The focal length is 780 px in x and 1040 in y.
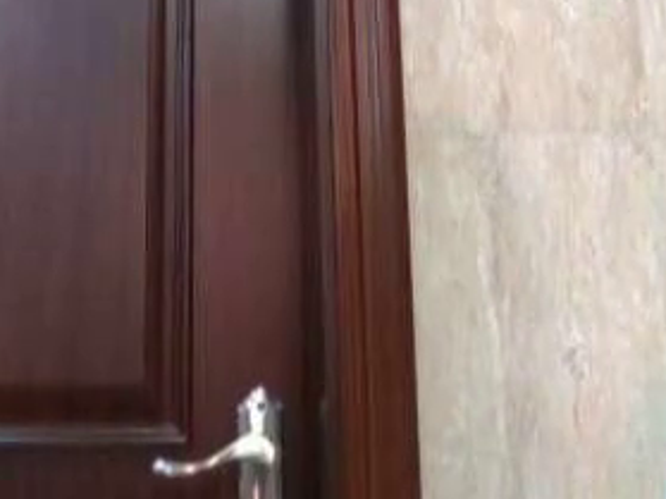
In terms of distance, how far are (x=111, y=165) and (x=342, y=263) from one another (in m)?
0.260

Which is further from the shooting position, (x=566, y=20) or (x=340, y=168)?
(x=566, y=20)

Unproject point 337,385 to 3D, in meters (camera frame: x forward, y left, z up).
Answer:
(0.687, -0.003, -0.090)

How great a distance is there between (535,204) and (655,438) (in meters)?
0.187

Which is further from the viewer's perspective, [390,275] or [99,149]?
[99,149]

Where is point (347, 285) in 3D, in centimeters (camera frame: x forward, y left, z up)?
(69.3, -1.1, -2.4)

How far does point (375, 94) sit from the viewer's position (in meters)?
0.729

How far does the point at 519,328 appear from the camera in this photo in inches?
28.60

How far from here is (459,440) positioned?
2.279ft

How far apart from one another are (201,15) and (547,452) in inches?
18.74

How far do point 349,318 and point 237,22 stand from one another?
29.7cm

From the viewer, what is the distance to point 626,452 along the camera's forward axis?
722 mm

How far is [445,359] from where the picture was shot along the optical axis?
707mm

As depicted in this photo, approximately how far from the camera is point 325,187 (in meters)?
0.733

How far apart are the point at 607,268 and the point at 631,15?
0.648 ft

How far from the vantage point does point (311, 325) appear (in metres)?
0.750

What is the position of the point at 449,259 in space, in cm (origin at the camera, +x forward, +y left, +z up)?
(72.7, -10.3, -0.7)

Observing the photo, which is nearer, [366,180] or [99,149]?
[366,180]

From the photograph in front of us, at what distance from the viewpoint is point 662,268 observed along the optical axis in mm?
764

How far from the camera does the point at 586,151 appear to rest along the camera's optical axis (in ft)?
2.541

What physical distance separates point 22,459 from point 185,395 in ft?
0.534
